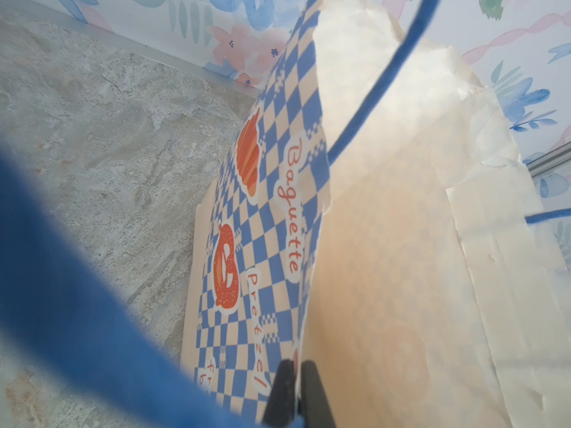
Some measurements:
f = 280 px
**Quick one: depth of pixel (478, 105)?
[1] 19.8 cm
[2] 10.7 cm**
[1] 19.8 cm

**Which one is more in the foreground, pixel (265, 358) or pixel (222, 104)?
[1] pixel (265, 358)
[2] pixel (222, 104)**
[1] pixel (265, 358)

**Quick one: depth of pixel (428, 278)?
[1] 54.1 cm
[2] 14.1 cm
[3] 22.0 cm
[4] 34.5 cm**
[3] 22.0 cm

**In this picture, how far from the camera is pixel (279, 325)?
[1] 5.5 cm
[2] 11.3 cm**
[2] 11.3 cm

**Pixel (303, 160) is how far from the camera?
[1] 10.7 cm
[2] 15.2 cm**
[1] 10.7 cm

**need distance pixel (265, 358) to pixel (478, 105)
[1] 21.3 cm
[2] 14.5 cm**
[1] 21.3 cm

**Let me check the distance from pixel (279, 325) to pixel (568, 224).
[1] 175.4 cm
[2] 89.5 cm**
[2] 89.5 cm

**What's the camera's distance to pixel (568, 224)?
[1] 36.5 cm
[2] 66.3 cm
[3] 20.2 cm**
[2] 66.3 cm

